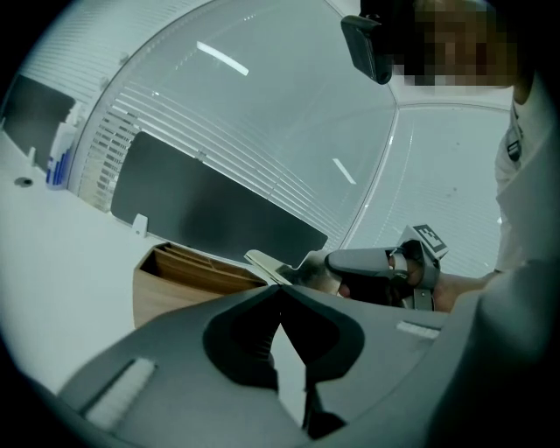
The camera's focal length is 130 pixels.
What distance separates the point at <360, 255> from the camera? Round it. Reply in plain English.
Its depth is about 0.15 m.
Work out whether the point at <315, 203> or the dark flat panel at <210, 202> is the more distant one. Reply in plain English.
The point at <315, 203>.
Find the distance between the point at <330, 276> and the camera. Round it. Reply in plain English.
Maybe 0.16 m.
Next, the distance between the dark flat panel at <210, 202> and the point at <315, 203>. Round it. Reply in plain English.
Straight line: 0.55 m.
